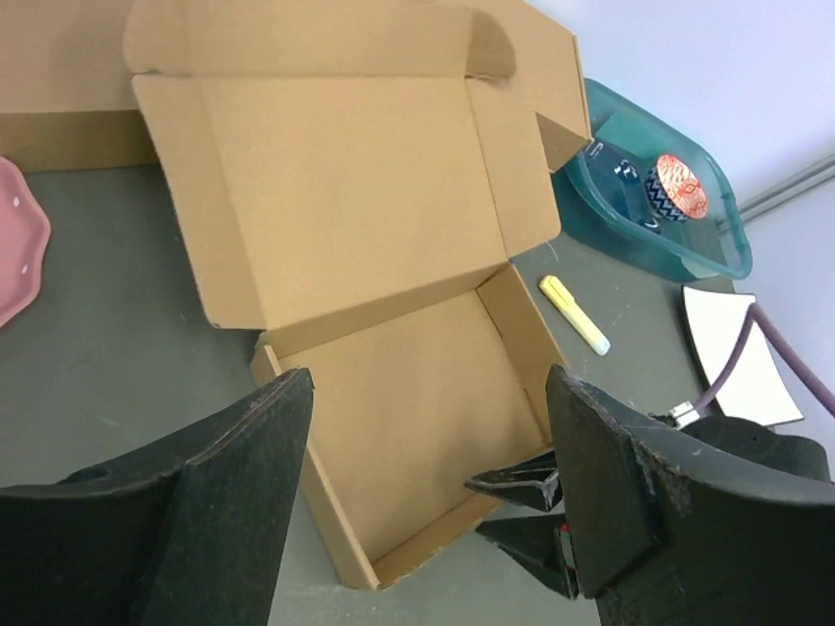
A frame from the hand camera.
Laterally, the dotted pink plate at (24,224) lies away from the gripper tips by 281 millimeters left.
Counting only the direction the gripper points, the dotted pink plate at (24,224) is ahead of the jaw tips by 189 millimeters.
